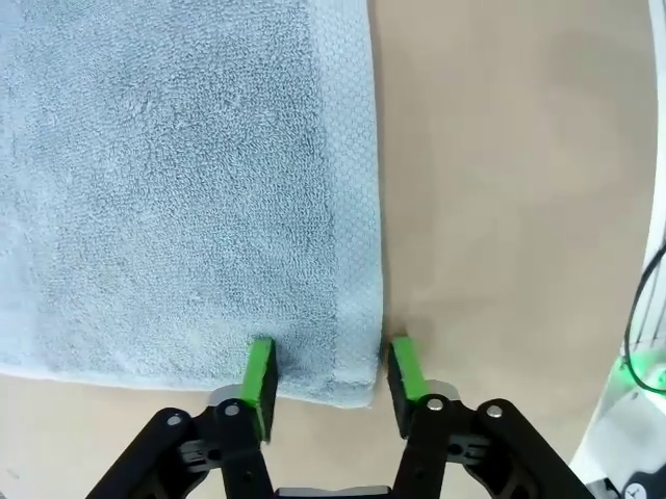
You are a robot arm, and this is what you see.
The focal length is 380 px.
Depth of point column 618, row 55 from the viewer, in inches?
4.0 inches

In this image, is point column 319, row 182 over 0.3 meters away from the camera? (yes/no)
no

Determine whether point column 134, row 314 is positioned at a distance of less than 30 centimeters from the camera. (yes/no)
yes

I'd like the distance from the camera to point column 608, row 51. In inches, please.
4.0 inches

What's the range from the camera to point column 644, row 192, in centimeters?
12.2 centimeters

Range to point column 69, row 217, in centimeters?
13.6 centimeters

